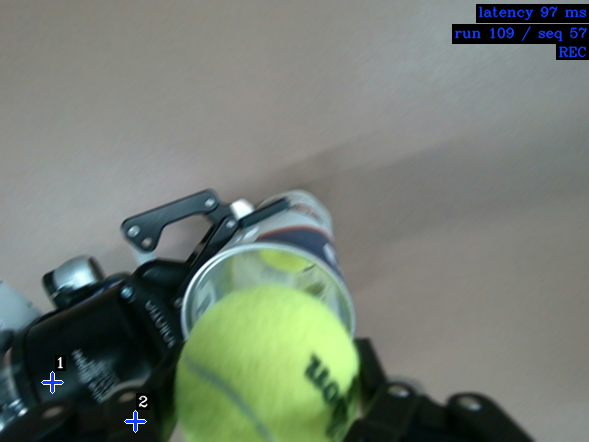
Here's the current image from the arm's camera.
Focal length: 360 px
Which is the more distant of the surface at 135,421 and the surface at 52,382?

surface at 52,382

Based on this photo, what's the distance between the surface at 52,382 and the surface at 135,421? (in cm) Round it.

11

